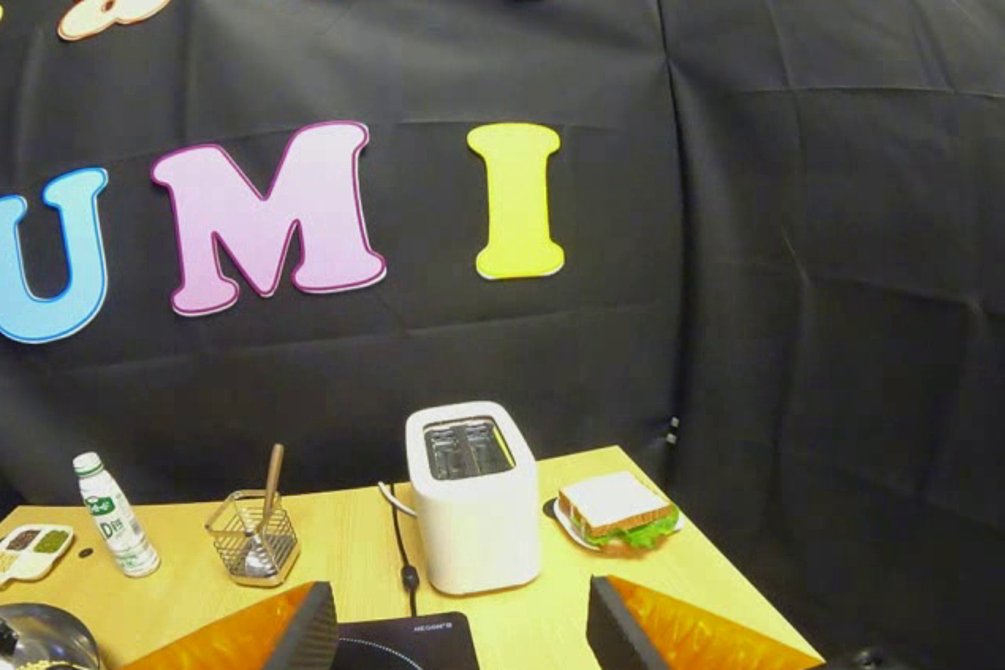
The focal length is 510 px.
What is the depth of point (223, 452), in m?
0.87
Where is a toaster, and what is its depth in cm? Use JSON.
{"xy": [474, 498], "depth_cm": 46.9}
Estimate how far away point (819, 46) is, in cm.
53.7
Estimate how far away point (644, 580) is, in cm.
49.4
